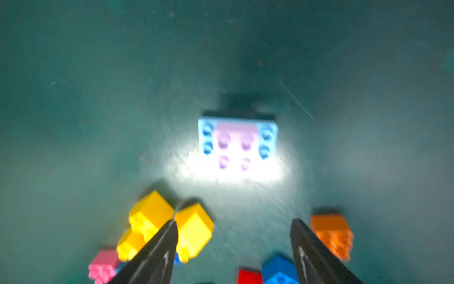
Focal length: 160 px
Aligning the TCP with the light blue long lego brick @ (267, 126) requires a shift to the right.
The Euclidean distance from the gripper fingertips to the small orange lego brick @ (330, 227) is 122 millimeters.
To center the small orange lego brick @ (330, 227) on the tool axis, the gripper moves 100 millimeters right and 55 millimeters down.
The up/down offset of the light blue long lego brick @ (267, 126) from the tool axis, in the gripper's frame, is 39 millimeters up.
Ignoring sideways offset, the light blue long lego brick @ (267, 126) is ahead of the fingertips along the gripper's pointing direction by 60 millimeters.
